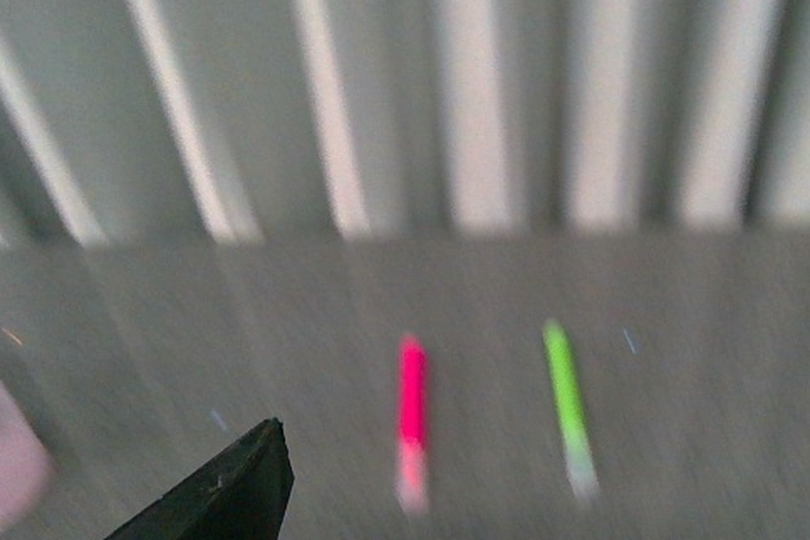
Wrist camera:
Q1. State the distance between the gripper fingertips and the pink pen. Use a full sentence.
A1. The gap between the jaw tips and the pink pen is about 39.3 cm.

